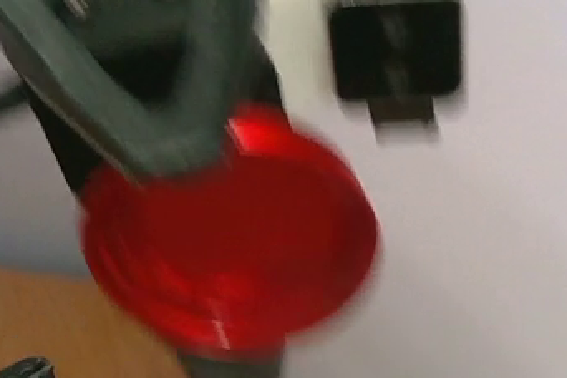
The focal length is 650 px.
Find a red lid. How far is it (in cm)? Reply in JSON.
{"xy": [227, 257], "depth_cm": 14.6}
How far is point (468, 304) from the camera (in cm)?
60.9
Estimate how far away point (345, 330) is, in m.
0.694
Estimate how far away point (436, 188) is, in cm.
66.4
